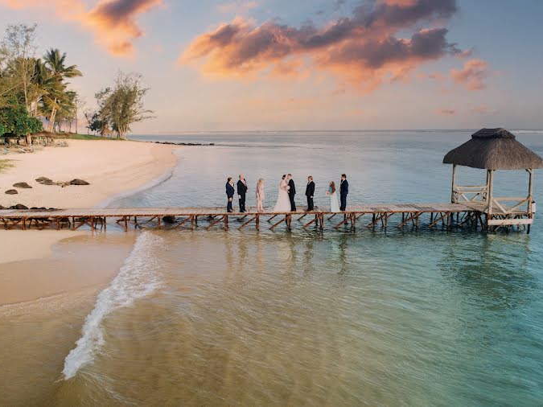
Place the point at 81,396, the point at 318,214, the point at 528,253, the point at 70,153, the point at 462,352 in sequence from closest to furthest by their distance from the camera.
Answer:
the point at 81,396
the point at 462,352
the point at 528,253
the point at 318,214
the point at 70,153

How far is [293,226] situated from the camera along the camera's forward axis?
24.3m

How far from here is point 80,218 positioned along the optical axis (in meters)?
23.2

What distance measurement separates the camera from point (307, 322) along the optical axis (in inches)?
468

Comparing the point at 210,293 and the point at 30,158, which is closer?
the point at 210,293

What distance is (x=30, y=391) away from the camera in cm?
838

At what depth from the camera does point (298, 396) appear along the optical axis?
28.1 feet

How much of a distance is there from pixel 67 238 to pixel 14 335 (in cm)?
1018

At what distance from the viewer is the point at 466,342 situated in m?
11.0

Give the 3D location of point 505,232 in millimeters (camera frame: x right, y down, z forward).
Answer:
(12218, 1536, 23041)

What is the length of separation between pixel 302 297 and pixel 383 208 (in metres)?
11.2

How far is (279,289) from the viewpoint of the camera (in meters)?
14.4

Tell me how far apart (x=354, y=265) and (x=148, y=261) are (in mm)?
7859

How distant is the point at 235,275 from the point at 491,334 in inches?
321

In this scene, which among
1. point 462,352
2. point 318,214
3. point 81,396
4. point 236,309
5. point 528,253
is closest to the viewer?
point 81,396

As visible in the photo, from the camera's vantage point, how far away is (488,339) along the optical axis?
37.0ft

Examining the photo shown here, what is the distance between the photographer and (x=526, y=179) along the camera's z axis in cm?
4979

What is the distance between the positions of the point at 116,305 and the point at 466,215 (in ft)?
66.4

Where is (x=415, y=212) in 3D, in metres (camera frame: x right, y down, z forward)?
(7.75, 0.50, 23.93)

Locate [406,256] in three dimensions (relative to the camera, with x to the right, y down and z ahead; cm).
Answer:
(568, 225, 1868)

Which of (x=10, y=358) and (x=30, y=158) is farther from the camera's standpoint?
(x=30, y=158)

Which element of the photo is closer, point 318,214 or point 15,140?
point 318,214

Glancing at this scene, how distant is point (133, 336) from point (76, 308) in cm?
244
